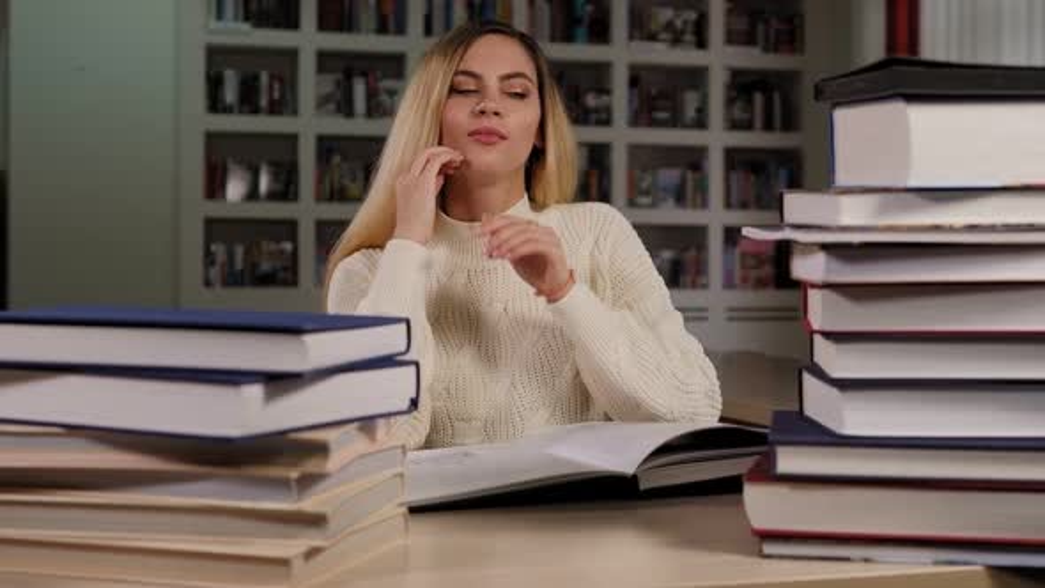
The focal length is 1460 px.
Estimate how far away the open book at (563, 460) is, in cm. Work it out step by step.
Endpoints: (405, 473), (766, 444)
Real size ≈ 28.7 cm
Size in the image = sqrt((766 - 405)^2 + (473 - 444)^2) = 362 px
Depth = focal length * real size / size in the image = 1460 * 28.7 / 362 = 115.8 cm
